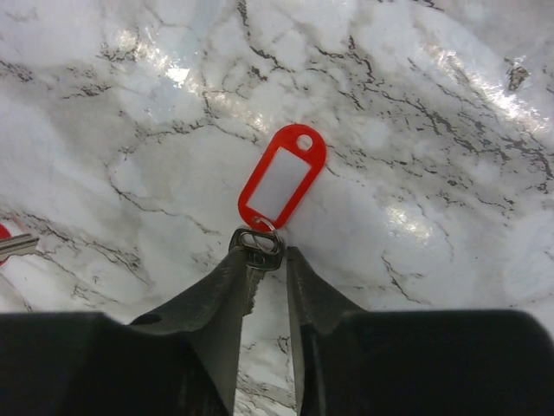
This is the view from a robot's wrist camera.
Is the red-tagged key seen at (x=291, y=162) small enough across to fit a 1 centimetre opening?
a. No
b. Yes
a
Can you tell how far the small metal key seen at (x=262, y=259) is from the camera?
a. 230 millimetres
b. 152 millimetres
b
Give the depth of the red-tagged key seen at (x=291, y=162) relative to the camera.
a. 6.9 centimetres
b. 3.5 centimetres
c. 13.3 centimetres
c
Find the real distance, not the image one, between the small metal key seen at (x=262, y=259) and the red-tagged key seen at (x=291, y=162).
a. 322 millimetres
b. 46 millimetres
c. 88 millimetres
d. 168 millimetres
b
